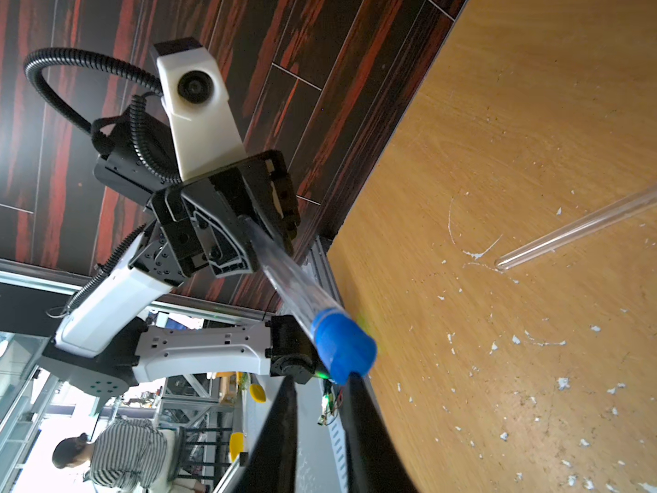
[request] Would you be wrong to say the bare tube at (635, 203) is in neither the centre nor the right of the picture?
[reply] yes
[request] Where would you grab the bare tube, its right or left side, to pull it out toward the nearest side edge of the image?
[reply] right
[request] With one ping from a sonar on the camera, would it pick up the echo off the bare tube after the one off the blue stopper?
[reply] yes
[request] If a depth cutoff kept only the closer of the bare tube and the blue stopper, would the bare tube be cut out?
[reply] yes
